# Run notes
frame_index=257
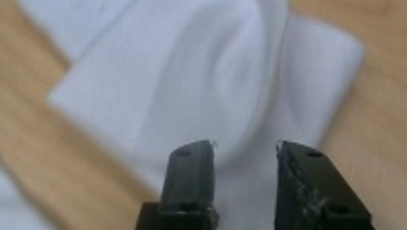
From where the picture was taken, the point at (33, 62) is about 16.8 centimetres away.
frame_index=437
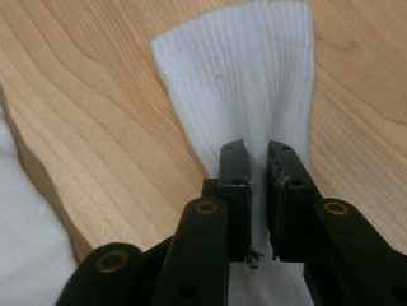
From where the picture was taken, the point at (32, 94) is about 12.5 centimetres away.
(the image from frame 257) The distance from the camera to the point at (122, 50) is 15.0 centimetres.
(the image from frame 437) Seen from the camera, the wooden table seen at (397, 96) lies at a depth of 11.3 centimetres.
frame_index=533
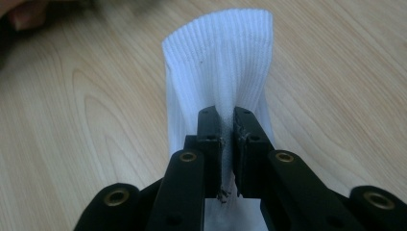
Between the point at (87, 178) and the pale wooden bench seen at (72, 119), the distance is 4.7 centimetres.
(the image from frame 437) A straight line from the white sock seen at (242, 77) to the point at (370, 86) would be 6.2 centimetres long.
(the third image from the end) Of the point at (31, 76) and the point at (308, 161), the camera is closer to the point at (308, 161).
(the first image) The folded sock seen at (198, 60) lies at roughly 14.4 centimetres from the camera.
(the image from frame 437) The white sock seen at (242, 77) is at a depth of 9.8 centimetres.
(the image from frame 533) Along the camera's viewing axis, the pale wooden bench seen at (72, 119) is 15.7 centimetres out.
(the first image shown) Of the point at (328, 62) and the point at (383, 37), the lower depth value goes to the point at (328, 62).
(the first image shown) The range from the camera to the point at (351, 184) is 14.5 centimetres.
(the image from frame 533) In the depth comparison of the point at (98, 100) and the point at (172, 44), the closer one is the point at (172, 44).
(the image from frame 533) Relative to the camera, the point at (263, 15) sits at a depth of 10.6 centimetres.
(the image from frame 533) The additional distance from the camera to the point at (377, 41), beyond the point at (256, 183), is 8.4 centimetres.
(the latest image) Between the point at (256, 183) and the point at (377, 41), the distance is 16.6 centimetres.
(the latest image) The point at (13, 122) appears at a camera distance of 16.0 centimetres.
